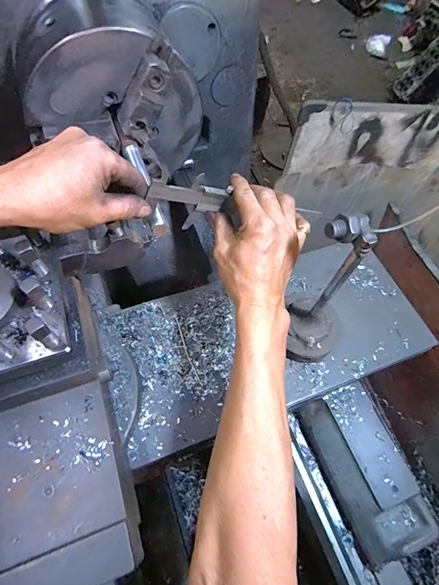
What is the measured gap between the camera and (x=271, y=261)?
31.0 centimetres

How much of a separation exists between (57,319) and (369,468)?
39.1 centimetres

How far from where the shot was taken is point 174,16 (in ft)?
1.59

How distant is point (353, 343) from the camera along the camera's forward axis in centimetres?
43.7

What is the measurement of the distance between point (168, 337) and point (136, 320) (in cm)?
4.7

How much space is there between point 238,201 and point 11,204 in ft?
0.62

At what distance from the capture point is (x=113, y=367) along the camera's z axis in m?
0.35

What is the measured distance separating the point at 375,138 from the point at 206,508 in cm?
80.5

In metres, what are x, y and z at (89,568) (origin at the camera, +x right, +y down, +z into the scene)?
(-0.102, 0.216, 0.263)

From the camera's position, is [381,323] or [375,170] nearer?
[381,323]

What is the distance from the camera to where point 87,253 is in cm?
34.3

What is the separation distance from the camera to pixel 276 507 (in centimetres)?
24.4

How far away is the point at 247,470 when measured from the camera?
254 mm

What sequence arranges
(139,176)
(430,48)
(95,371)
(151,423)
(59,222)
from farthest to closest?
(430,48) → (151,423) → (95,371) → (139,176) → (59,222)

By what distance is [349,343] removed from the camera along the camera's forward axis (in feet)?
1.43

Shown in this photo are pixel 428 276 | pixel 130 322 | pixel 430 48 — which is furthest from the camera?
pixel 430 48

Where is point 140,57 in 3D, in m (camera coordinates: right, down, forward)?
(-0.091, -0.270, 0.386)

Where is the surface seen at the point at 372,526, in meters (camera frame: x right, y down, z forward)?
(0.181, 0.276, 0.397)

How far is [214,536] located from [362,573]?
27.5 cm

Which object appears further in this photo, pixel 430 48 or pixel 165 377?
pixel 430 48

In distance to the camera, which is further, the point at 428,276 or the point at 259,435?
the point at 428,276

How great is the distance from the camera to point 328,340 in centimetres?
41.0

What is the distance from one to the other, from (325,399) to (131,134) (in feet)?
1.38
